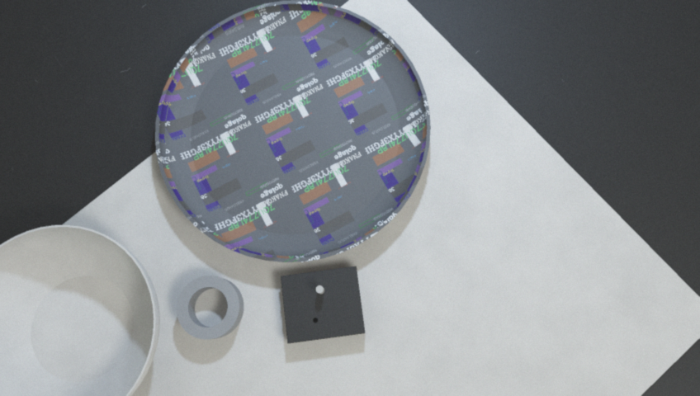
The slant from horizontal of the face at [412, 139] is 26°.
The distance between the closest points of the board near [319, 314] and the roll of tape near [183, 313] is 3.5 centimetres.
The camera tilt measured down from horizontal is 78°.
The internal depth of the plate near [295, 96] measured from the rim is 1.7 centimetres.
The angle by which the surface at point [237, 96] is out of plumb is 90°.
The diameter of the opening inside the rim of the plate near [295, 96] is 22.9 centimetres.
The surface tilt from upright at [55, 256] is 47°.
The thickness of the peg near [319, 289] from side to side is 0.6 centimetres.
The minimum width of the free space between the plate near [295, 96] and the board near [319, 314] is 1.0 centimetres.
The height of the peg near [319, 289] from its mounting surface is 1.4 centimetres.
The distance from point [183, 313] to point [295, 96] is 20.9 centimetres.
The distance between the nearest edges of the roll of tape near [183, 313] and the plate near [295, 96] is 2.4 centimetres.
